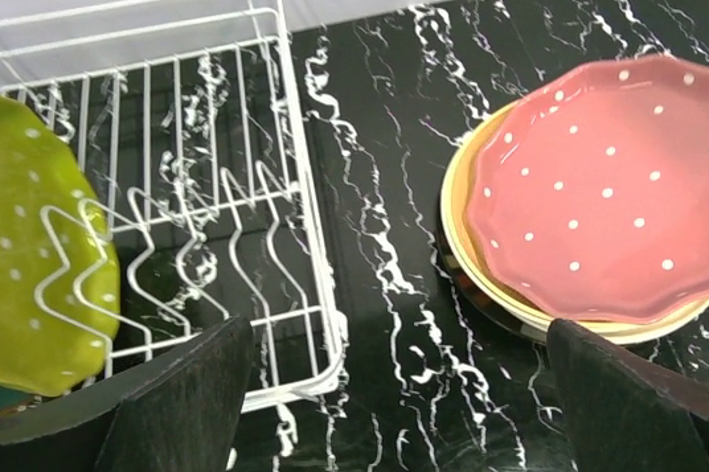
Imagine wiping the image blank with a sideways stroke beginning at the right border. Does the yellow plate at 42,354 vanish ahead of the centre point?
Answer:
no
Swinging the camera right or left: which one points it more at the pink plate at 627,200?
Answer:
right
